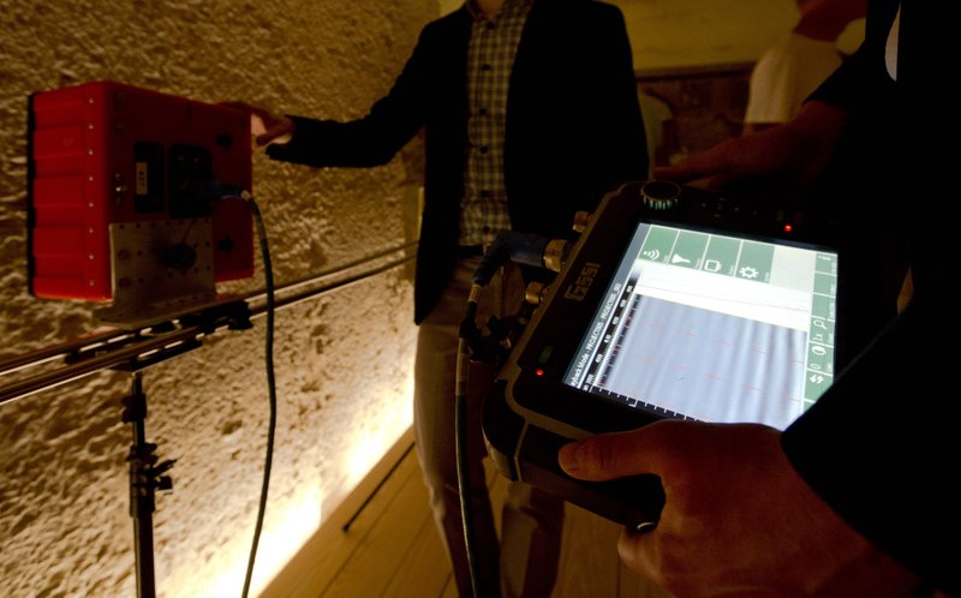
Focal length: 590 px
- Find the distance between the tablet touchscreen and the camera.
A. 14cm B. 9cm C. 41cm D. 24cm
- C
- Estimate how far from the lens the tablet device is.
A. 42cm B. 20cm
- A
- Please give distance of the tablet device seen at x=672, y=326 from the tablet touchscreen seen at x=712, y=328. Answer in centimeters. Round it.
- 3cm.
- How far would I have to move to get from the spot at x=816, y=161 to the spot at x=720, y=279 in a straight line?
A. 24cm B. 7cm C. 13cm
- A
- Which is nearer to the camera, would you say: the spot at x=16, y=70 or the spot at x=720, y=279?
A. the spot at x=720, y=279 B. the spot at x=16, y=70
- A
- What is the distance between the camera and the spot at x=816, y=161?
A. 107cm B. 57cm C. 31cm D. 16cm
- B
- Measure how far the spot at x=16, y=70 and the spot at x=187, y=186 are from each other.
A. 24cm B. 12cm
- A
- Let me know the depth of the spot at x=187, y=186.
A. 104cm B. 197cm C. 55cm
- C
